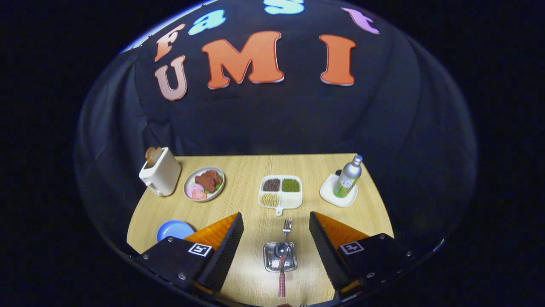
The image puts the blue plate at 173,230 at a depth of 334 millimetres.
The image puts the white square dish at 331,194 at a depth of 461 millimetres.
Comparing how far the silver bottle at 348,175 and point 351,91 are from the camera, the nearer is the silver bottle at 348,175.
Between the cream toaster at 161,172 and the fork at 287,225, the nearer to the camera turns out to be the fork.
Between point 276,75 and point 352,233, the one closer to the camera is point 352,233.
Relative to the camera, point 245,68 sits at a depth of 443 millimetres.
